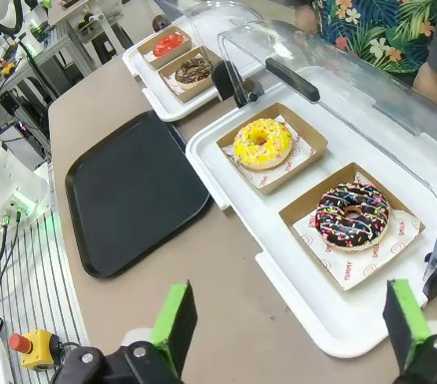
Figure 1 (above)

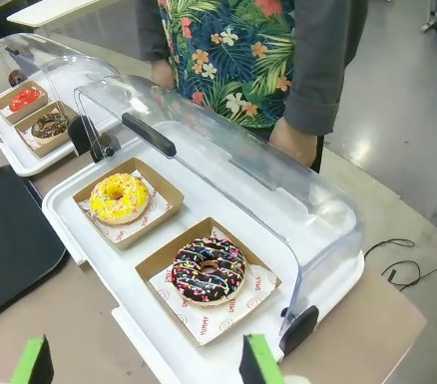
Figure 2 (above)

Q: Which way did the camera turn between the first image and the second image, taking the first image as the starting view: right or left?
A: right
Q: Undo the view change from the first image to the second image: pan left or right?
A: left
